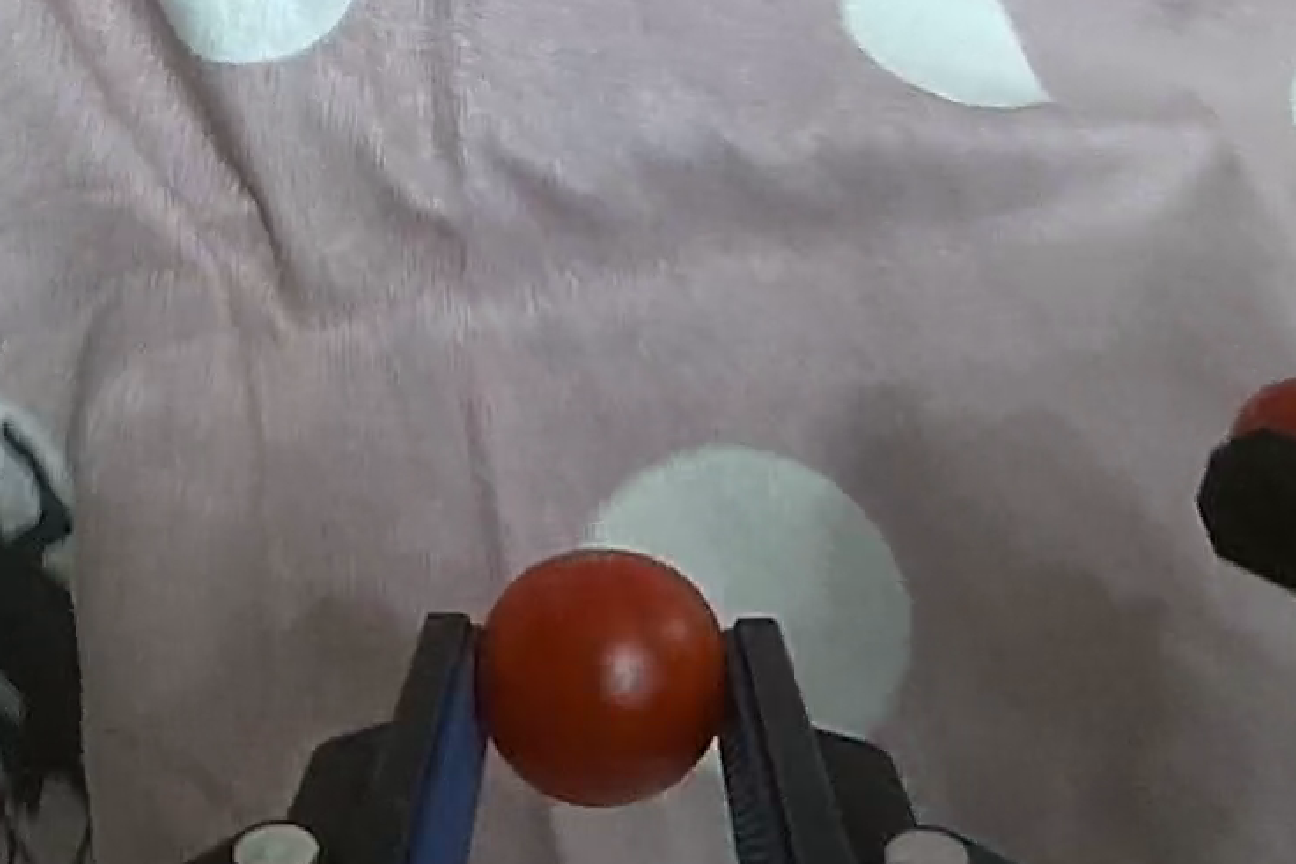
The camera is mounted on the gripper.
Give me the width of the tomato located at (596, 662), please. 2.5cm
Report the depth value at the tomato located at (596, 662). 10.4cm
